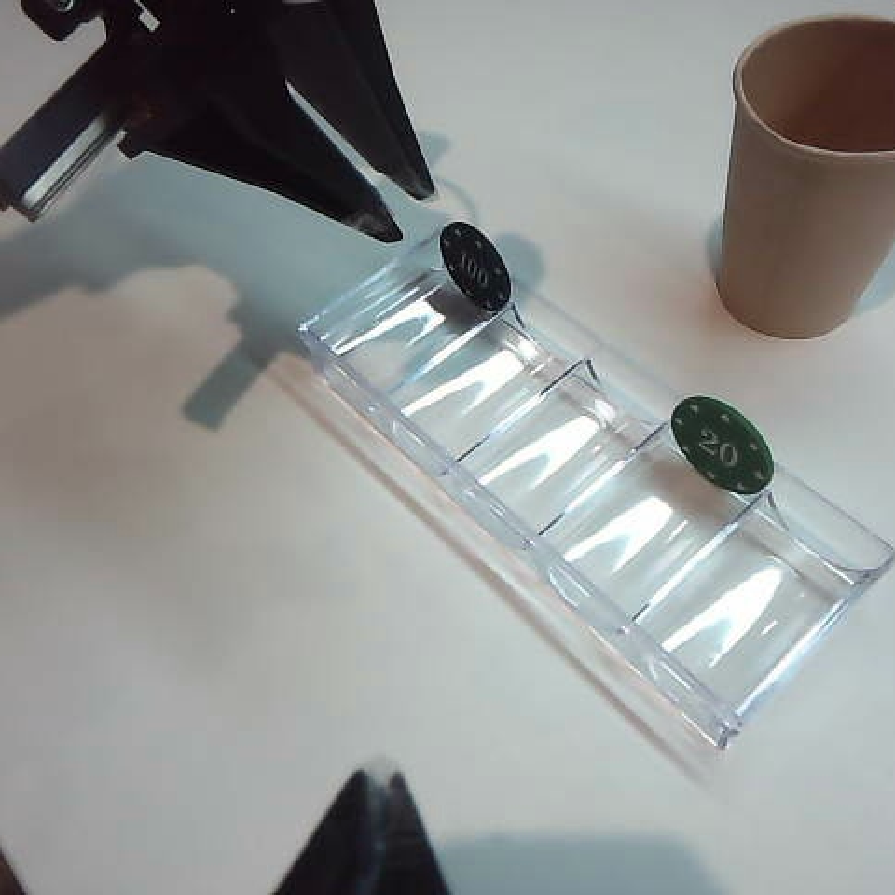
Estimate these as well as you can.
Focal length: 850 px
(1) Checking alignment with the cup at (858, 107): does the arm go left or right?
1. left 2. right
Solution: 2. right
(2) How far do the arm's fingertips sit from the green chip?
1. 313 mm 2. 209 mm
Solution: 2. 209 mm
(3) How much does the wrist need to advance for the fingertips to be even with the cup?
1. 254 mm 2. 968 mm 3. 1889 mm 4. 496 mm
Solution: 1. 254 mm
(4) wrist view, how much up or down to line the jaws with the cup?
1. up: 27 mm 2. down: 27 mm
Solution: 1. up: 27 mm
